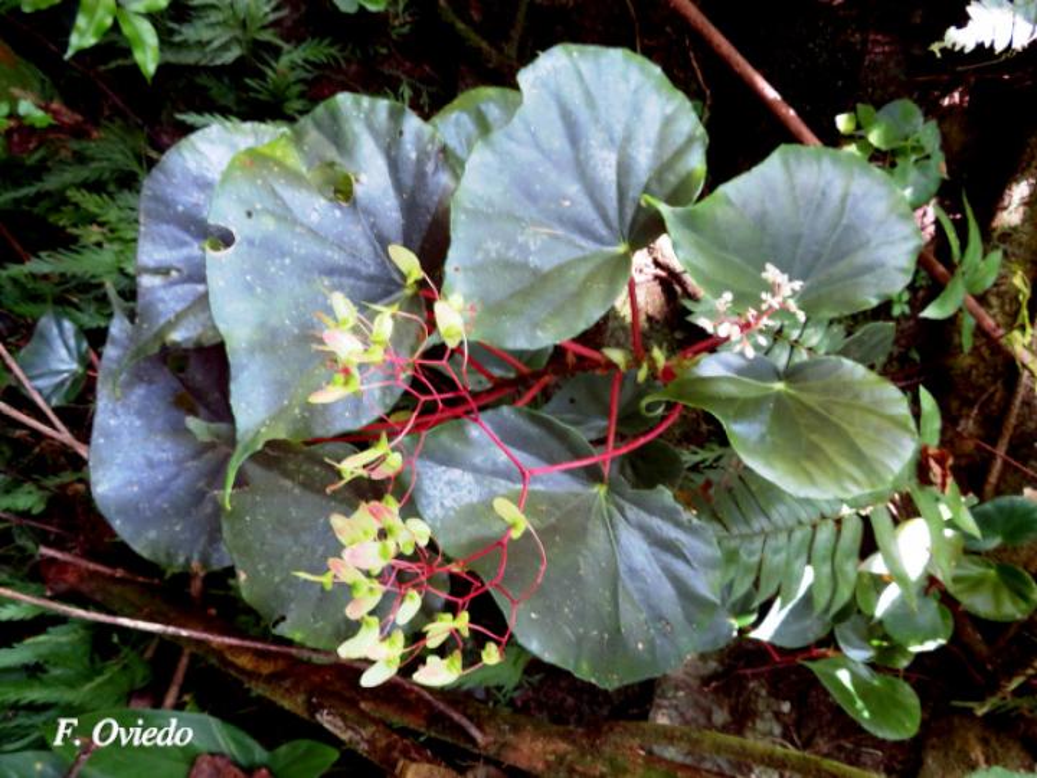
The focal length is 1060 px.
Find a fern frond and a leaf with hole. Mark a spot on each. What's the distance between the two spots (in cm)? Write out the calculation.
Fern frond: pixel (781, 540), depth ≈ 51.8 cm
Leaf with hole: pixel (319, 258), depth ≈ 42.2 cm
Gap across the image ≈ 24.2 cm
Depth gap = 51.8 − 42.2 = 9.6 cm
Straight-line distance = √(gap across the image² + depth gap²) = √(24.2² + 9.6²) = 26.0 cm
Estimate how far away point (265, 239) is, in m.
0.411
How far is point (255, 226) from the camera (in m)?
0.408
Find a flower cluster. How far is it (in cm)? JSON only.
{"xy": [382, 522], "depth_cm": 37.6}
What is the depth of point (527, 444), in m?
0.442
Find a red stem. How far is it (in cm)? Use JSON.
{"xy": [615, 451], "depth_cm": 42.8}
